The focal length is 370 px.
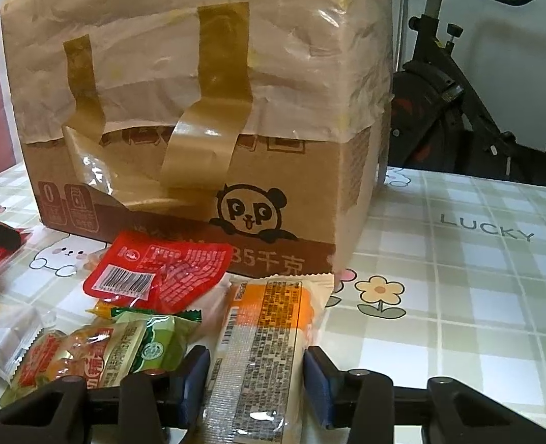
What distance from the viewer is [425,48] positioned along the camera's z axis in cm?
111.6

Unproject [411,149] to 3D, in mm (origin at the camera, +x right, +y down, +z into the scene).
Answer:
(494, -264, 1279)

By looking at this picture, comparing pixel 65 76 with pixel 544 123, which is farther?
pixel 544 123

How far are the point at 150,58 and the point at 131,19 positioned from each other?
2.8cm

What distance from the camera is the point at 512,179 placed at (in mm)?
930

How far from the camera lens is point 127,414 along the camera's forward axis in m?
0.068

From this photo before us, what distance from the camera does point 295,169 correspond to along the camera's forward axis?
19.1cm

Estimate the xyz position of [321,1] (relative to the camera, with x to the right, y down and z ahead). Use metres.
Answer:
(0.023, -0.099, 0.148)

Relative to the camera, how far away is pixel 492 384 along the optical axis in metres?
0.150

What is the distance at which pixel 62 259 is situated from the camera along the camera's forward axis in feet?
0.884

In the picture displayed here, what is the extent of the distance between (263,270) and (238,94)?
0.104 m

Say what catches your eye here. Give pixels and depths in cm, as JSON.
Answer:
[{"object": "large cardboard box", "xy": [197, 95], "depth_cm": 19.0}, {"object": "exercise bike", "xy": [473, 112], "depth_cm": 103.4}]

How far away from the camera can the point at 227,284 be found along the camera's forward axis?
0.761 feet

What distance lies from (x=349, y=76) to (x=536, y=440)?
15.7 cm

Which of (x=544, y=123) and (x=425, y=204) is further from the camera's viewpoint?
(x=544, y=123)

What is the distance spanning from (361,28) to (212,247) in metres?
0.152

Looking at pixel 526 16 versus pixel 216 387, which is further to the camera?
pixel 526 16

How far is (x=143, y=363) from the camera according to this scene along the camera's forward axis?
0.507 feet
